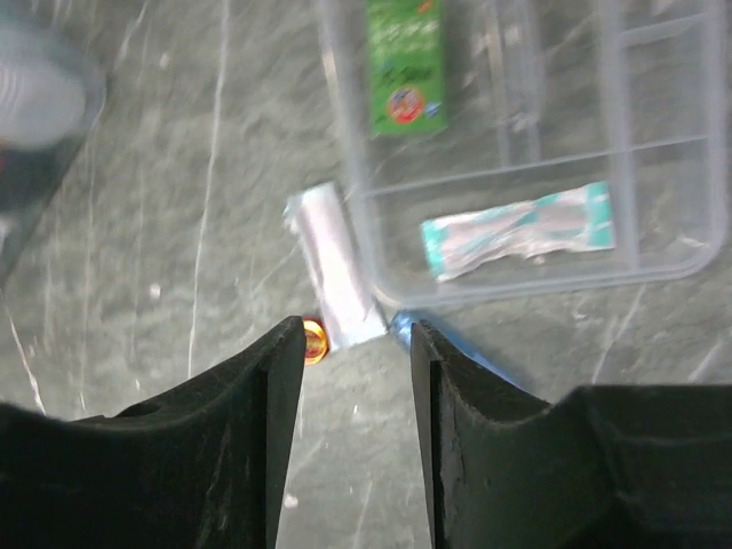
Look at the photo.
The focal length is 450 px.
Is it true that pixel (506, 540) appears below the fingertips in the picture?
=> Yes.
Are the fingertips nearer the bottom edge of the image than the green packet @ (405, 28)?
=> Yes.
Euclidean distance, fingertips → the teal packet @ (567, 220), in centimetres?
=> 12.0 cm away.
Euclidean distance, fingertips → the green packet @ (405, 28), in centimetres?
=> 12.8 cm away.
